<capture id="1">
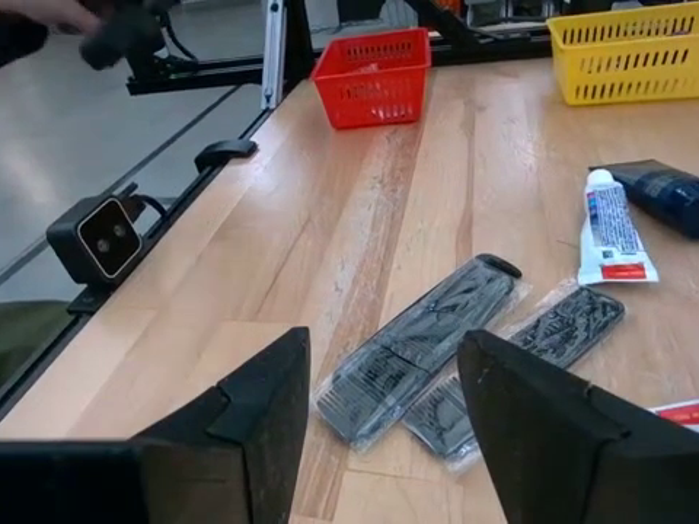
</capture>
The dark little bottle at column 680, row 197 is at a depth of 11 inches.
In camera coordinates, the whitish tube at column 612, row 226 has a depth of 11 inches.
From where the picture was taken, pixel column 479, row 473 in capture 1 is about 7 inches away.
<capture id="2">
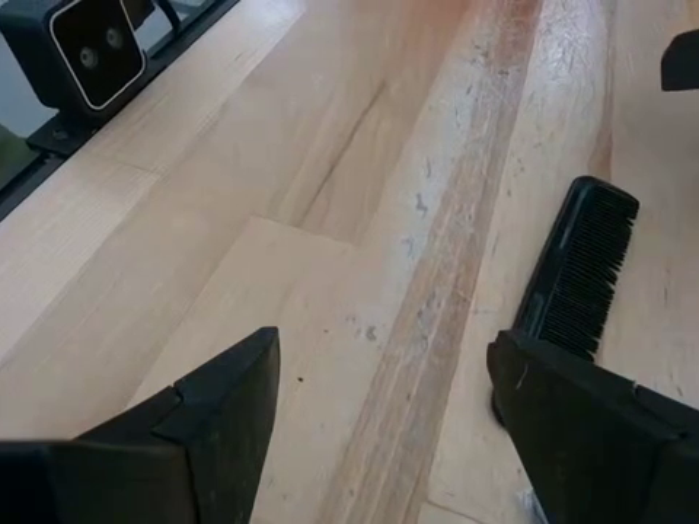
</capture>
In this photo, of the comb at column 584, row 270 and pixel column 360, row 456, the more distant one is the comb at column 584, row 270.
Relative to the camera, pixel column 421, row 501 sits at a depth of 5 inches.
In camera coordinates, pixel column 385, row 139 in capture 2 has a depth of 9 inches.
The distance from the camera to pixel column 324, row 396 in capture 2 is 6 inches.
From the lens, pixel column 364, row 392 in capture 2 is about 6 inches away.
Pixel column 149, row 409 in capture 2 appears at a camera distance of 3 inches.
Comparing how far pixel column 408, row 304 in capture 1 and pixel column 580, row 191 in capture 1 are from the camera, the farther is pixel column 580, row 191 in capture 1.
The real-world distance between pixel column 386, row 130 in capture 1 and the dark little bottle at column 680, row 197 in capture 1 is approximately 10 inches.
